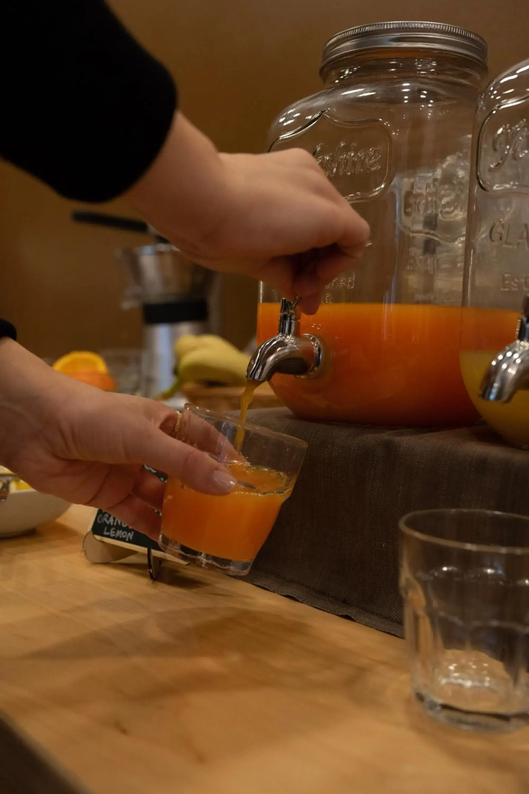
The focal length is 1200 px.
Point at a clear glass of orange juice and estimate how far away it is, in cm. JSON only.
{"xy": [236, 510], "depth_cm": 78.2}
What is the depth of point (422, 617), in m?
0.71
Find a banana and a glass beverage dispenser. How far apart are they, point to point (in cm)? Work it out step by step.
Banana: pixel (207, 362), depth ~ 143.8 cm
Glass beverage dispenser: pixel (408, 219), depth ~ 86.9 cm
Offset across the image ~ 19.3 cm
Depth offset = 143.8 - 86.9 = 56.9 cm
Straight-line distance = sqrt(offset across the image**2 + depth offset**2) = sqrt(19.3**2 + 56.9**2) = 60.1 cm
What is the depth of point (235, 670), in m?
0.74
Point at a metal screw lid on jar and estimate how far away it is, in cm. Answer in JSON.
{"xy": [405, 41], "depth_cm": 86.5}
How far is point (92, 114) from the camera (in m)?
0.63
